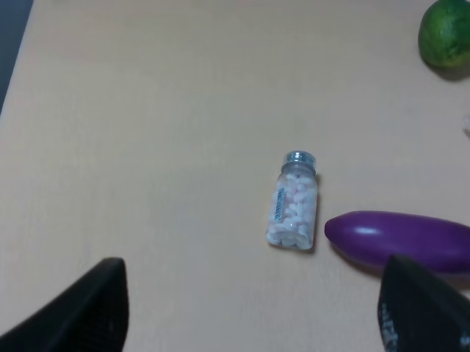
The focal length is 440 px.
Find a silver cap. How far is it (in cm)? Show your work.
Position in the image: (299, 157)
Opposite edges: (284, 157), (316, 163)
Span in pixels = sqrt((316 - 284)^2 + (163 - 157)^2) = 33 px
Real span: about 2.8 cm
Depth = focal length * real span / span in pixels = 440 * 2.8 / 33 = 37.3 cm
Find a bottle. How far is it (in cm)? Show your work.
Position in the image: (291, 224)
Opposite edges: (288, 247), (298, 151)
Span in pixels = sqrt((298 - 288)^2 + (247 - 151)^2) = 97 px
Real span: about 8.4 cm
Depth = focal length * real span / span in pixels = 440 * 8.4 / 97 = 38.1 cm
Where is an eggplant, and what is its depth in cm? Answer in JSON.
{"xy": [368, 237], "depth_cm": 33.6}
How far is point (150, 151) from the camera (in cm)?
41.7
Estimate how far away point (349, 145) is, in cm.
42.7
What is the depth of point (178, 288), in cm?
34.3
